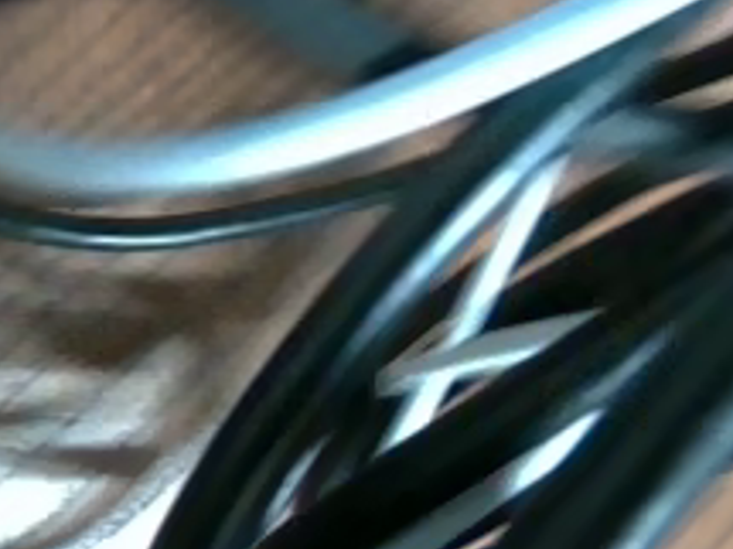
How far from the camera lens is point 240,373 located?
0.171 meters

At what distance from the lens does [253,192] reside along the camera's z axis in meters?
0.174

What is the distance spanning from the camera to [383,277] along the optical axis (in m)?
0.087

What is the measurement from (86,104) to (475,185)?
0.265ft

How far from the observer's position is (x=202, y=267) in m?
0.165

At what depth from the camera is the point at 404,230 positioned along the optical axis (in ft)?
0.283

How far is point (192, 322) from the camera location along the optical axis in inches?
6.47

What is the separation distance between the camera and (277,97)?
0.169 metres

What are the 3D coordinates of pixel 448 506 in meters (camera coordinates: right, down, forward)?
(0.006, 0.019, 0.092)

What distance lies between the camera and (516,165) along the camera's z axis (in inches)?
3.39

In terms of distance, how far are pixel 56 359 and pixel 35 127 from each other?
32mm

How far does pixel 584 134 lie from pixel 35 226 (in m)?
0.084

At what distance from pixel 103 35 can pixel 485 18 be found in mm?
67

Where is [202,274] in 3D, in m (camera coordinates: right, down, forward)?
(-0.024, 0.000, 0.165)

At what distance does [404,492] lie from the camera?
0.092m

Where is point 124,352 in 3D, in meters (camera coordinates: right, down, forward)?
(-0.035, 0.011, 0.158)
